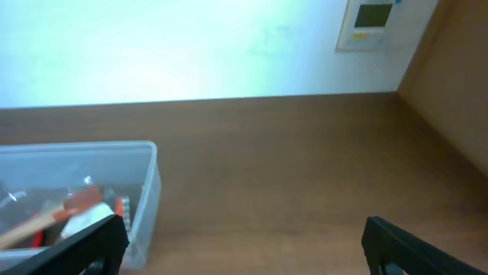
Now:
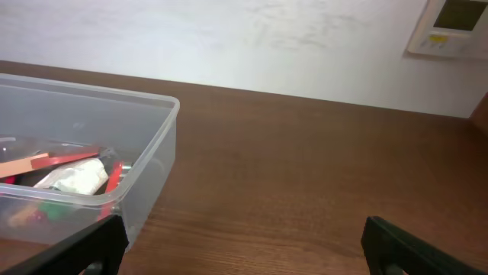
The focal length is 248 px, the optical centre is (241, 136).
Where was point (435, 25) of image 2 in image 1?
[355, 26]
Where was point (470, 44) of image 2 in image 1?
[385, 37]
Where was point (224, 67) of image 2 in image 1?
[186, 83]
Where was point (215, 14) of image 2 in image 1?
[168, 41]
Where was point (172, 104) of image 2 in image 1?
[150, 147]
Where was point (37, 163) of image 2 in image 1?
[58, 216]
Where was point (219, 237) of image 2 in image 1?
[206, 240]
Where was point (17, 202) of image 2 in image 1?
hidden
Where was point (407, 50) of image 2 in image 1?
[338, 47]
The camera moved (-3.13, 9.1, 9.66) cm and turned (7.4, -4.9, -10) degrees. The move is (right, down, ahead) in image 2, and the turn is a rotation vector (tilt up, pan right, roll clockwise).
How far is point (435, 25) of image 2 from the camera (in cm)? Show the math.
Same point in image 1: (355, 26)
Lens distortion: small
Corrected for the turn = (355, 26) rotated by (-7.4, 4.9, 10) degrees = (391, 81)
Disparity in y = 81 - 25 = 56 px
Pixels from centre = 81 - 136 = -55 px
Depth = (focal length × move down - pixels from centre × move ahead) / disparity = (248 × 9.1 - (-55) × 9.66) / 56 = (2256.8 - (-531.3)) / 56 = 2788.1 / 56 = 49.8 cm
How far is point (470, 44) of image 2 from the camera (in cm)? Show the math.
Same point in image 1: (385, 37)
Lens distortion: small
Corrected for the turn = (385, 37) rotated by (-7.4, 4.9, 10) degrees = (422, 96)
Disparity in y = 96 - 44 = 52 px
Pixels from centre = 96 - 136 = -40 px
Depth = (focal length × move down - pixels from centre × move ahead) / disparity = (248 × 9.1 - (-40) × 9.66) / 52 = (2256.8 - (-386.4)) / 52 = 2643.2 / 52 = 50.8 cm
